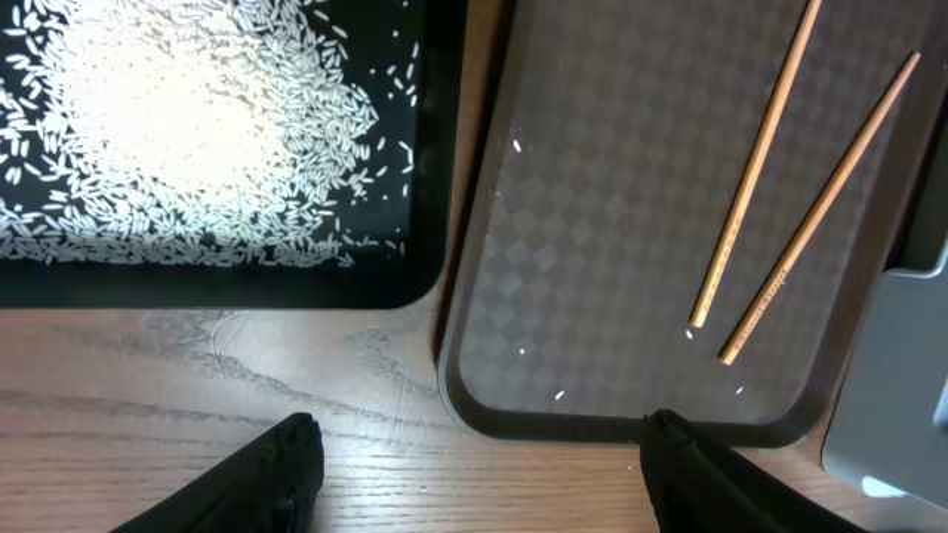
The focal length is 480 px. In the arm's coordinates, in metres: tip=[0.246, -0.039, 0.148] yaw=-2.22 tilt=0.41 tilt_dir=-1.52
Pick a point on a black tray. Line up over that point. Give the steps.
Black tray: at (390, 280)
Spot straight below the gripper: (387, 290)
Gap right in the image ~ 0.004 m
Gap up in the image ~ -0.001 m
Image right, in the arm's axes = (cos(yaw), sin(yaw)) = (cos(-2.22), sin(-2.22)) = (-0.605, -0.797)
Image up, in the arm's axes = (-sin(yaw), cos(yaw)) = (0.797, -0.605)
Move = gap right * image right + gap up * image up = 0.004 * (-0.605, -0.797) + (-0.001) * (0.797, -0.605) = (-0.003, -0.003) m
Goal = tip + move = (0.246, -0.039) + (-0.003, -0.003) = (0.243, -0.042) m
Length of the move = sqrt((-0.003)**2 + (-0.003)**2) = 0.004 m
Already lined up (within 0.02 m)? 0.004 < 0.02, so yes
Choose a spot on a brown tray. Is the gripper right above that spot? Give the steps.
Brown tray: at (640, 79)
Spot straight below the gripper: (387, 290)
Gap right in the image ~ 0.141 m
Gap up in the image ~ 0.101 m
Image right, in the arm's axes = (cos(yaw), sin(yaw)) = (cos(-2.22), sin(-2.22)) = (-0.605, -0.797)
Image up, in the arm's axes = (-sin(yaw), cos(yaw)) = (0.797, -0.605)
Move = gap right * image right + gap up * image up = 0.141 * (-0.605, -0.797) + 0.101 * (0.797, -0.605) = (-0.005, -0.173) m
Goal = tip + move = (0.246, -0.039) + (-0.005, -0.173) = (0.241, -0.212) m
Length of the move = sqrt((-0.005)**2 + (-0.173)**2) = 0.173 m
Lined up (within 0.02 m)? 0.173 >= 0.02, so no
